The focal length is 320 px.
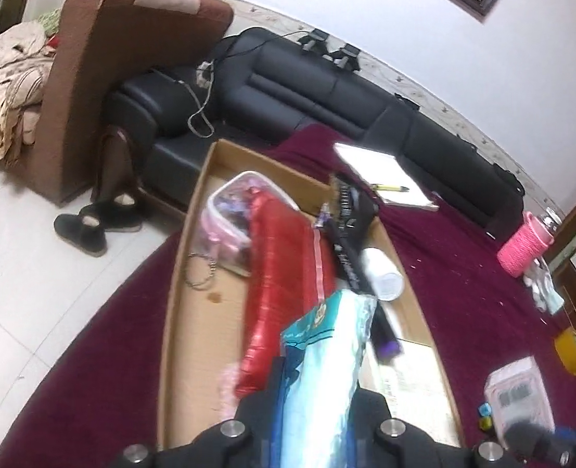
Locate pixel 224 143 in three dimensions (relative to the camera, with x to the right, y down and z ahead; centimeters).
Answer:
(-6.3, -8.9, 30.2)

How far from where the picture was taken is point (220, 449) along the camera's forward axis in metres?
0.060

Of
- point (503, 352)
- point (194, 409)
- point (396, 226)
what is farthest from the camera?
point (396, 226)

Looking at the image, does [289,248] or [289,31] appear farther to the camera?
[289,31]

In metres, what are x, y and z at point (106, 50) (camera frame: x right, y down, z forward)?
(-0.631, -0.660, 0.849)

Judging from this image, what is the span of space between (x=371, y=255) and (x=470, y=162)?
148.8cm

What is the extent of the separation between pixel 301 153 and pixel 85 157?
1082mm

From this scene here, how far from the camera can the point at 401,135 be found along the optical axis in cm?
141.9

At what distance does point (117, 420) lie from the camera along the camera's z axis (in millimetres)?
131

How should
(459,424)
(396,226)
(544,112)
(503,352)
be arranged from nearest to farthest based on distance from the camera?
(459,424)
(503,352)
(396,226)
(544,112)

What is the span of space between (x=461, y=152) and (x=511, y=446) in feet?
5.326

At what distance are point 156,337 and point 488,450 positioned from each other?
18.3cm

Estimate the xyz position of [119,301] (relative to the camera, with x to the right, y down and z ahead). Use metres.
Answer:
(-0.111, 0.040, 0.185)

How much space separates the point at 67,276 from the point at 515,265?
1.355 metres

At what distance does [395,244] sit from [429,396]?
26.8cm

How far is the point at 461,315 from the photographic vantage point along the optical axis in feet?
1.223

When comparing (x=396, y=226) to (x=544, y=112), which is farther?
(x=544, y=112)

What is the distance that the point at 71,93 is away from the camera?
2.767 ft

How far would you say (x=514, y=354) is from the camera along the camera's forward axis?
0.368m

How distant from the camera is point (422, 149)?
4.704 ft

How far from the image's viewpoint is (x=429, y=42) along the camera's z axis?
136.4 cm

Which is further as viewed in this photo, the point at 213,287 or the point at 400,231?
the point at 400,231

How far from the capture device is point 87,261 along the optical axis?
1.025 metres
